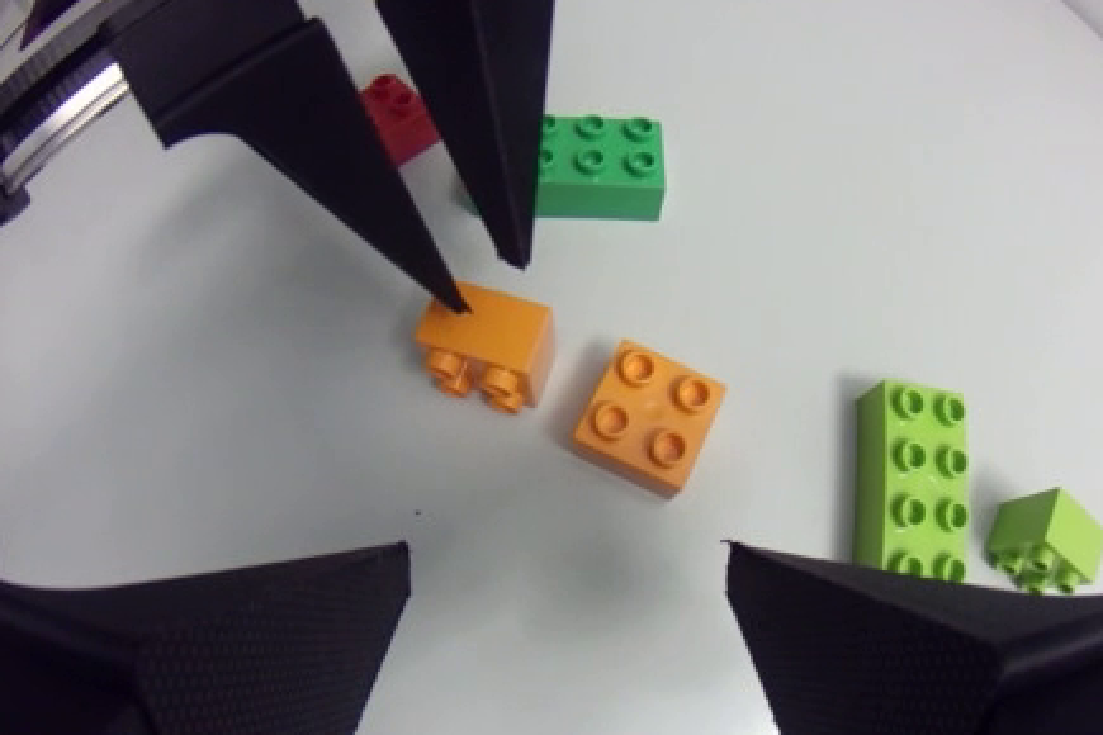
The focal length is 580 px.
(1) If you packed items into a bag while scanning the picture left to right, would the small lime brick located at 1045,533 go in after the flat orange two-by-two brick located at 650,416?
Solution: yes
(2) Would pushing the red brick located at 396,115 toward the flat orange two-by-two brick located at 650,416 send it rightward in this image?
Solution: yes
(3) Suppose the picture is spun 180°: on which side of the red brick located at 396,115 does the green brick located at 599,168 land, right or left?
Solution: left
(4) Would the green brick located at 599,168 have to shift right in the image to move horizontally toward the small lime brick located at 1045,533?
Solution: yes
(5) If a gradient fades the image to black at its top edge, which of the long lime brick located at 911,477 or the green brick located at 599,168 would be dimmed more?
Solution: the green brick
